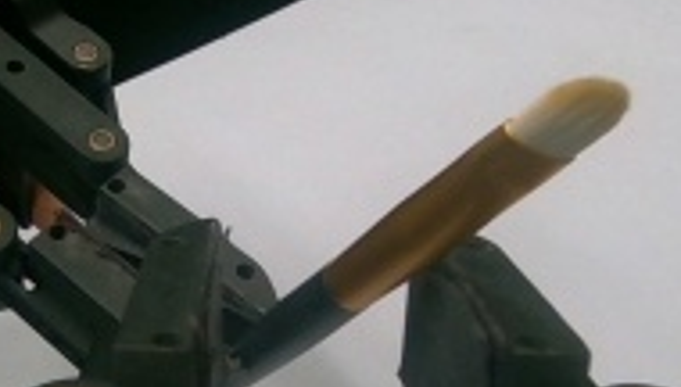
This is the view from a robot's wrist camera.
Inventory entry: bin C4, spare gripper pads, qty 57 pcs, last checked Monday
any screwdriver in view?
No, there's no screwdriver in view.

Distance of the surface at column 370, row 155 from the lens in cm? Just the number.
36.4

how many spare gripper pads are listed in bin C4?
The entry lists 57 pcs.

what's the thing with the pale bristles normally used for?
It's a brush, normally used for applying something like makeup or paint.

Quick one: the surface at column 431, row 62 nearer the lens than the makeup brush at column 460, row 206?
no

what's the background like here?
Plain, pale grey-white surface

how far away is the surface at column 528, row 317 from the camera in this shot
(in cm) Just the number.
7.9

